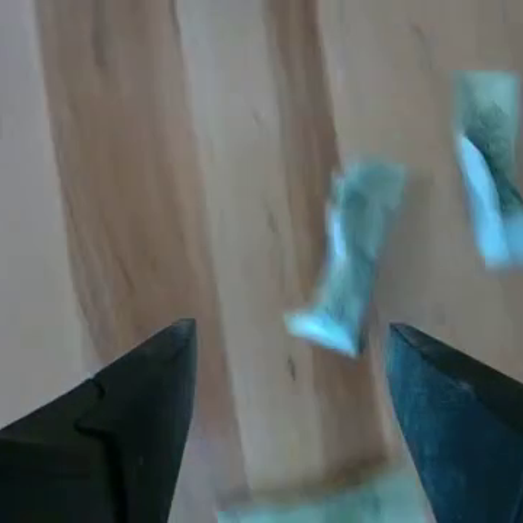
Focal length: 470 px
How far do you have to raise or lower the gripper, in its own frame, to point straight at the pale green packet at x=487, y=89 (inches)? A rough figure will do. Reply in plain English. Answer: You need 2 inches up.
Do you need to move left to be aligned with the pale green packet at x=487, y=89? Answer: no
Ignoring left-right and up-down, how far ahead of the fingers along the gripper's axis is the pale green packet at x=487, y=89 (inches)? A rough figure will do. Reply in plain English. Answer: 2 inches forward.
